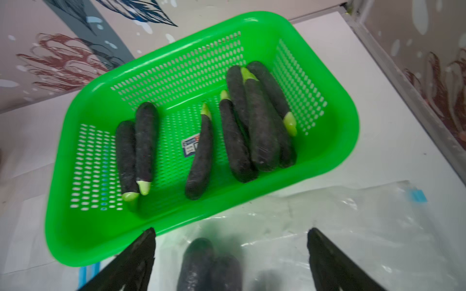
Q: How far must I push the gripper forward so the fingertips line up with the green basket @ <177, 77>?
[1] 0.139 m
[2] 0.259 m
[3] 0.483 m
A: 2
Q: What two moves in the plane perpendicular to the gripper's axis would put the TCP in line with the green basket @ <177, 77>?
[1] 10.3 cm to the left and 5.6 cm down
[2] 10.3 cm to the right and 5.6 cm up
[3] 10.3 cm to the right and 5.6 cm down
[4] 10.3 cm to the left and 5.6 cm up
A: 4
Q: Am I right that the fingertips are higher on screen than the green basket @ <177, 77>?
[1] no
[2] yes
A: 1
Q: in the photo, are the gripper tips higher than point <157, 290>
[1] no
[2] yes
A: 2
